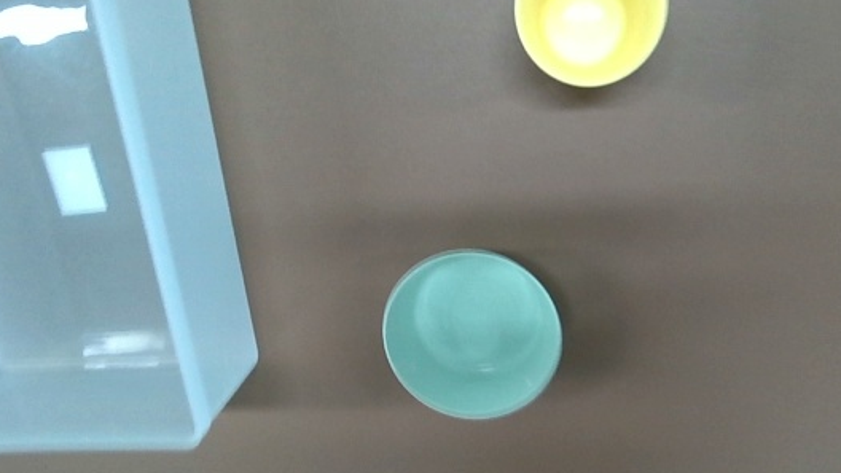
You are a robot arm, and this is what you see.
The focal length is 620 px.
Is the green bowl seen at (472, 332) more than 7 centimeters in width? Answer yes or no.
yes
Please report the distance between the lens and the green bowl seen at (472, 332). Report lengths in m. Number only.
0.461
